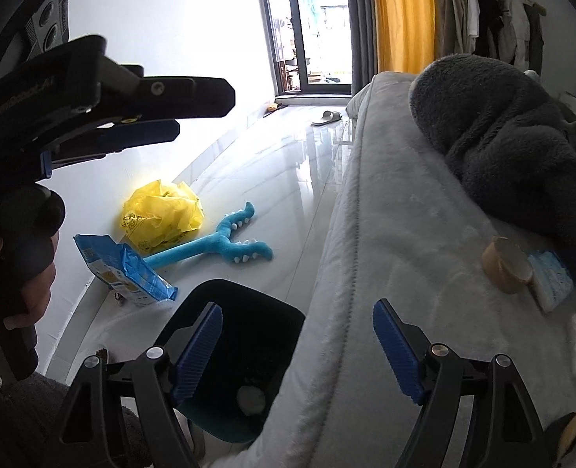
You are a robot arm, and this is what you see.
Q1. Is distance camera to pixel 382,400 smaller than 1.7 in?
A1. No.

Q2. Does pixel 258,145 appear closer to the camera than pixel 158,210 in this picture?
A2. No.

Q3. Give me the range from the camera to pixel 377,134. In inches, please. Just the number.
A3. 14.5

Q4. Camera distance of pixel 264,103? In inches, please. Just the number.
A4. 72.1

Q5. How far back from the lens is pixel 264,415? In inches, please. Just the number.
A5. 16.6

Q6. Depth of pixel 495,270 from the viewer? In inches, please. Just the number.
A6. 5.3

